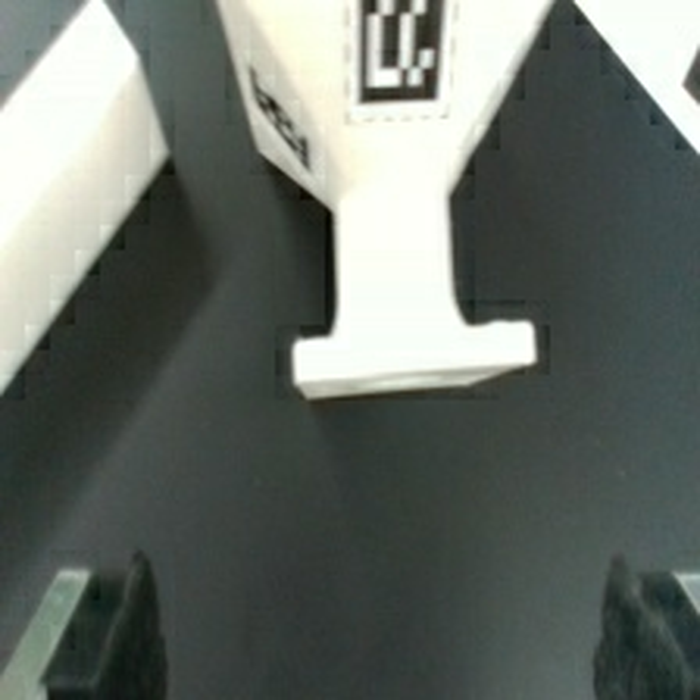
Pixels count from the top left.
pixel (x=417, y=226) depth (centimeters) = 13
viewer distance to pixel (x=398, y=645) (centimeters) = 15
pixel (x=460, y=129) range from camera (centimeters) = 13
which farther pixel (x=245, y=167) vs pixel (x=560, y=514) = pixel (x=245, y=167)
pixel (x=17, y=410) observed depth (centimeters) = 16
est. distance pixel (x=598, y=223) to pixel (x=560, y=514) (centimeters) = 6
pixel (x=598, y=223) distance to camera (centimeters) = 18
